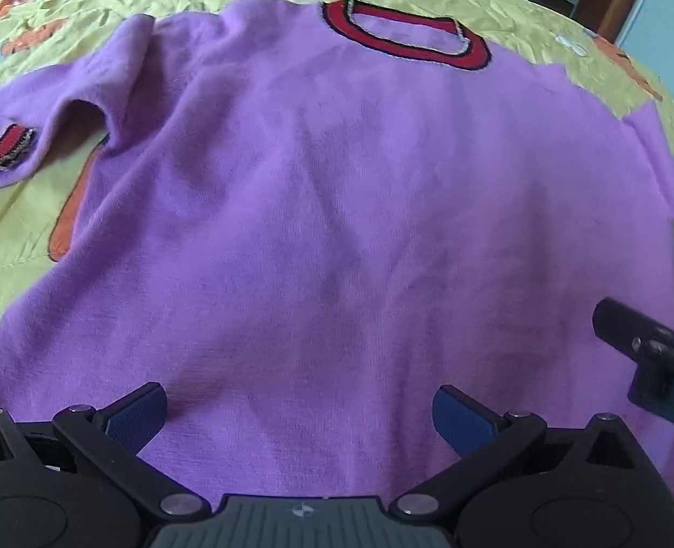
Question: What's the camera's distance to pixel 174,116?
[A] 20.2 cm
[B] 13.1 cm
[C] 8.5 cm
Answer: A

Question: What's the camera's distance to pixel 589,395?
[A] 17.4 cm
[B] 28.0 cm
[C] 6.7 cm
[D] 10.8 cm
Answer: A

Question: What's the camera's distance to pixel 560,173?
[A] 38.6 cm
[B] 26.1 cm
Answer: B

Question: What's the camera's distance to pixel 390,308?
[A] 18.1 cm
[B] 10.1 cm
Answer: A

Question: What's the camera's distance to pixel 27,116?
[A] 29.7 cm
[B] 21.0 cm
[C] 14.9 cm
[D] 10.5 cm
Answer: B

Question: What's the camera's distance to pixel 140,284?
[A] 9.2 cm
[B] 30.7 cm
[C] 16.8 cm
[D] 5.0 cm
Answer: C

